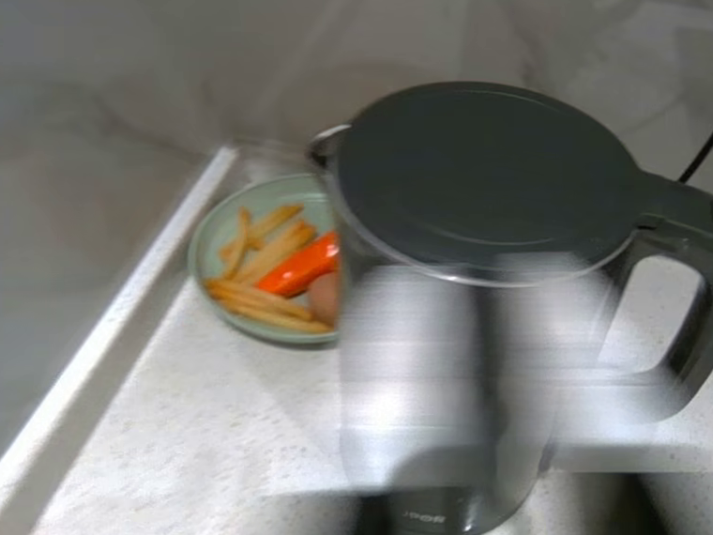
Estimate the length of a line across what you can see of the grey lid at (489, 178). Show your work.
Real size ≈ 12.9 cm
Opposite edges: (338, 149), (644, 209)
Size in pixels = sqrt((644 - 338)^2 + (209 - 149)^2) = 312 px
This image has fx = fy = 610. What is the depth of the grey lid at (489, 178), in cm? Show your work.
Depth = focal length * real size / size in pixels = 610 * 12.9 / 312 = 25.2 cm
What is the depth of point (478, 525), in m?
0.377
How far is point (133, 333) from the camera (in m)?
0.451
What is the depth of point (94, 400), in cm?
41.7
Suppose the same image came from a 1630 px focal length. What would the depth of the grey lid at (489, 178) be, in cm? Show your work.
Depth = focal length * real size / size in pixels = 1630 * 12.9 / 312 = 67.4 cm
